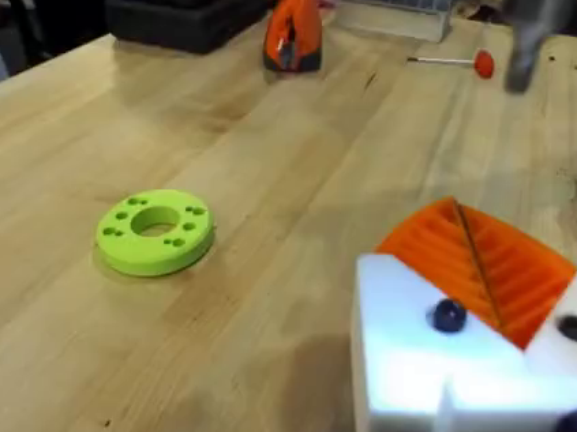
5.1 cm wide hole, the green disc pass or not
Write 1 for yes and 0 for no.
0
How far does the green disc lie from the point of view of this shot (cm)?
37.1
